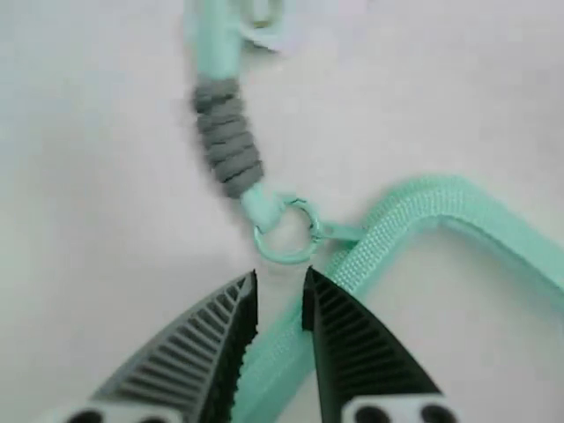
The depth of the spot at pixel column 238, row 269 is 0.172 m.
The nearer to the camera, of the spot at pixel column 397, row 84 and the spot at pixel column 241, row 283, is the spot at pixel column 241, row 283.
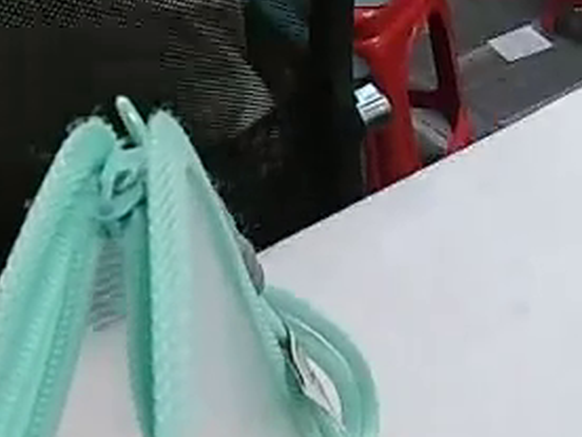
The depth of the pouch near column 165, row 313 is 0.156 m.
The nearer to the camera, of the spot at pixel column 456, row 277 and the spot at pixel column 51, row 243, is the spot at pixel column 51, row 243.
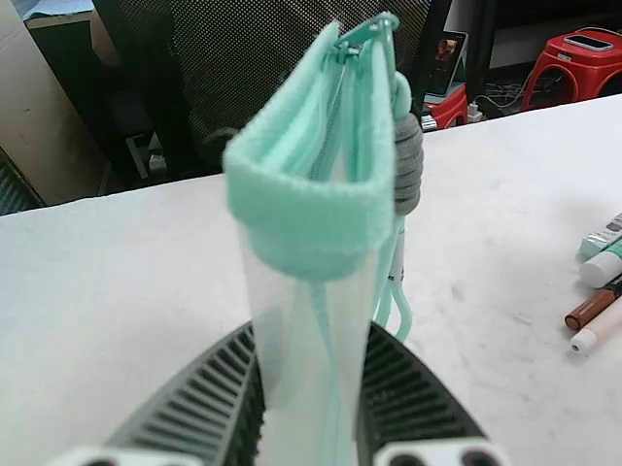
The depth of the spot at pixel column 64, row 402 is 0.236 m.
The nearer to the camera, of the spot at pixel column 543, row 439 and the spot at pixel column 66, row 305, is the spot at pixel column 543, row 439.
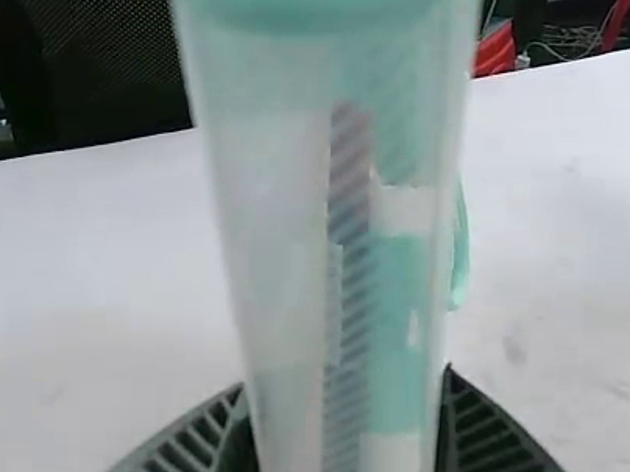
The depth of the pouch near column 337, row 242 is 0.122 m.
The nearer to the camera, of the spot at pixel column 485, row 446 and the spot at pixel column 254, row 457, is the spot at pixel column 485, row 446.
